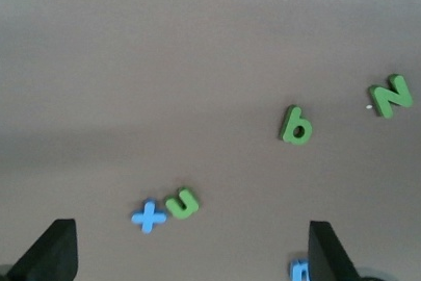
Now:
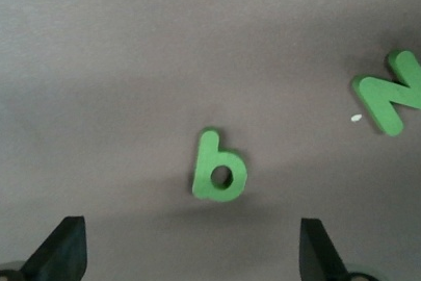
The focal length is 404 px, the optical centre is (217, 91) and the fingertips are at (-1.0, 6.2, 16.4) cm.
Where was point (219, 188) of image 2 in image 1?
[296, 137]
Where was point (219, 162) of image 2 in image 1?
[299, 124]
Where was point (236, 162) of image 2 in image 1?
[307, 124]
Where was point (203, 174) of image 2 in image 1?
[290, 129]
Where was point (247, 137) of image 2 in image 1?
[313, 112]
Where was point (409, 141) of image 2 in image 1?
[394, 121]
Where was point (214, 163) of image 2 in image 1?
[296, 124]
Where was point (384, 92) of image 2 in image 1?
[386, 95]
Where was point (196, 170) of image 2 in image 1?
[287, 126]
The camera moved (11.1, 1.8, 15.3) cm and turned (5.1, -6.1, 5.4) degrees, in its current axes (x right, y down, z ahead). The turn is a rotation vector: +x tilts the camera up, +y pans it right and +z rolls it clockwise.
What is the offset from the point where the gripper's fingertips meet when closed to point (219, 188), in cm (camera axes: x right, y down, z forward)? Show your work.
In image 1: (296, 137)
Lens distortion: small
Corrected for the turn = (296, 137) rotated by (-5.1, 6.1, -5.4) degrees = (349, 166)
Disparity in x = 349 − 219 = 130 px
Pixels from centre = 349 − 217 = 132 px
Depth = (focal length × move right − pixels from centre × move ahead) / disparity = (404 × 11.1 − 132 × 15.3) / 130 = (4484.4 − 2019.6) / 130 = 2464.8 / 130 = 19.0 cm
Right of the camera = (x − centre x) × depth / focal length = (219 − 217) × 19.0 / 404 = 0.1 cm
Down from the camera = (y − centre y) × depth / focal length = (188 − 91) × 19.0 / 404 = 4.6 cm
From the fingertips = (right, down, depth) − fingertips = (0.1, 4.6, 19.0) − (-1.0, 6.2, 16.4) = (1.1, -1.6, 2.6) cm
Would the fingertips close on that exact spot? no
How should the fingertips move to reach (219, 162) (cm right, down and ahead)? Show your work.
In image 1: (299, 124)
Lens distortion: small
Corrected for the turn = (299, 124) rotated by (-5.1, 6.1, -5.4) degrees = (351, 152)
Disparity in x = 351 − 219 = 132 px
Pixels from centre = 351 − 217 = 134 px
Depth = (focal length × move right − pixels from centre × move ahead) / disparity = (404 × 11.1 − 134 × 15.3) / 132 = (4484.4 − 2050.2) / 132 = 2434.2 / 132 = 18.4 cm
Right of the camera = (x − centre x) × depth / focal length = (219 − 217) × 18.4 / 404 = 0.1 cm
Down from the camera = (y − centre y) × depth / focal length = (162 − 91) × 18.4 / 404 = 3.2 cm
From the fingertips = (right, down, depth) − fingertips = (0.1, 3.2, 18.4) − (-1.0, 6.2, 16.4) = (1.1, -3.0, 2.0) cm
Would the fingertips close on that exact spot? no
